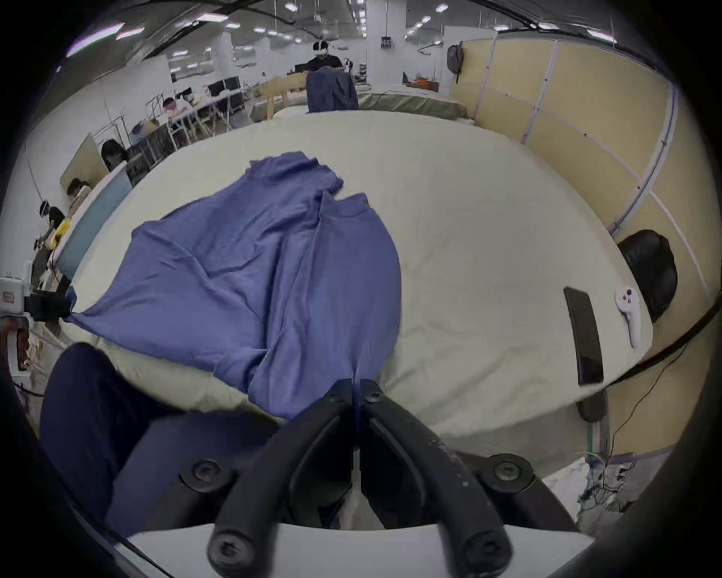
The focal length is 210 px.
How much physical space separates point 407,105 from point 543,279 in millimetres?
1967

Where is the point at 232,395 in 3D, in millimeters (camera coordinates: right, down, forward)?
(-133, 110, 178)

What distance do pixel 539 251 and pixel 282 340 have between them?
16.54 inches

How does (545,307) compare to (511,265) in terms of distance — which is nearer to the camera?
(545,307)

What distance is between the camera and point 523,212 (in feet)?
1.15

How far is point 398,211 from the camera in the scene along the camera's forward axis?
0.33m

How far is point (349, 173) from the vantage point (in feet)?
1.32

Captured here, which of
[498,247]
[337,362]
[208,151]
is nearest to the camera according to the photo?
[337,362]

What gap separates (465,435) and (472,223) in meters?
0.31

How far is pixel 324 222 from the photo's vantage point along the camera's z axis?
29.2 centimetres

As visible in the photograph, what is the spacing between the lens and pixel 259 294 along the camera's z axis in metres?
0.23

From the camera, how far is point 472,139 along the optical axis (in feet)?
2.01

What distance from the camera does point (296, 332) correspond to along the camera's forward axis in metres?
0.19

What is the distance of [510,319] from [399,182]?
12.29 inches

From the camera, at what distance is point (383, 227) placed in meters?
0.30

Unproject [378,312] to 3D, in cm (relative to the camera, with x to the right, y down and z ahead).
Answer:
(1.8, 2.4, 22.2)

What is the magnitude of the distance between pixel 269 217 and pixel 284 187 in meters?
0.10

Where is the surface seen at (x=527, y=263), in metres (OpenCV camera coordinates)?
(0.268, -0.043, 0.274)

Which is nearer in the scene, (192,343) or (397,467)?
(397,467)

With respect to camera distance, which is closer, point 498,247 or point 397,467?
point 397,467

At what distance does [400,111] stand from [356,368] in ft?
6.95

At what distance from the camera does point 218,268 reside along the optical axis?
0.25 metres

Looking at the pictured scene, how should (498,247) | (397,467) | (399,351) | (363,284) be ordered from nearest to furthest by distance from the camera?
(397,467) < (399,351) < (363,284) < (498,247)
